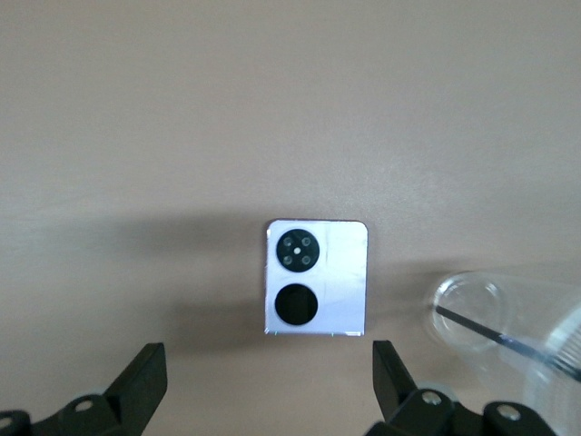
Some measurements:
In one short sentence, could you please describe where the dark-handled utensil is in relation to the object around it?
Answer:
The dark-handled utensil is inside the clear container.
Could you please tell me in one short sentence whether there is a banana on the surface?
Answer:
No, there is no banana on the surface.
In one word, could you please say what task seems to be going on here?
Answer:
Grasping
What's the depth of the phone seen at (317, 279) in this frame in cm? Answer in JSON.
Answer:
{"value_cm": 27.0}
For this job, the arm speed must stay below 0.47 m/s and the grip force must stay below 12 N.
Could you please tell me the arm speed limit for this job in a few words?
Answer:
Below 0.47 m/s
